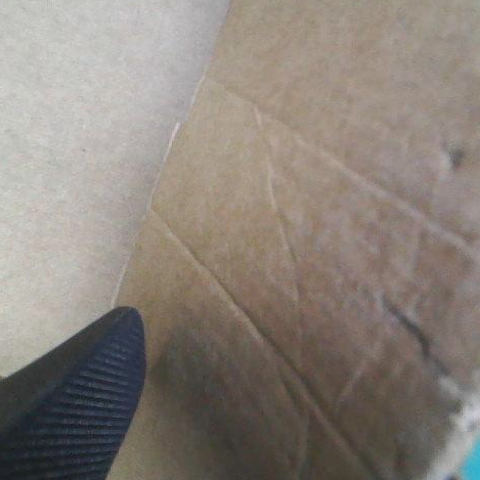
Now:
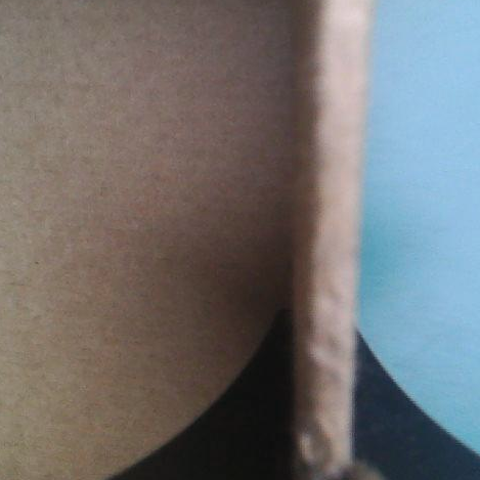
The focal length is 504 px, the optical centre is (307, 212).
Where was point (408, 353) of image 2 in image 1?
out of view
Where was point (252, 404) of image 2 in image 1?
on the gripper
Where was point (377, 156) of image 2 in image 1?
out of view
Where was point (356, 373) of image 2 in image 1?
on the gripper
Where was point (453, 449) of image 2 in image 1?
on the gripper
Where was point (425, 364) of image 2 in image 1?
out of view
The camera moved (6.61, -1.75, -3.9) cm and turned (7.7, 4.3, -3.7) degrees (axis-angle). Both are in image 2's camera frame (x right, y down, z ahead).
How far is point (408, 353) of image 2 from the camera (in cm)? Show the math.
Match in image 1: out of view, so can't triangulate
Depth by eye: about 20.4 cm
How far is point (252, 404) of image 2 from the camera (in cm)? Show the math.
Match in image 1: it moves with the camera, so can't triangulate
Depth by eye: about 7.8 cm
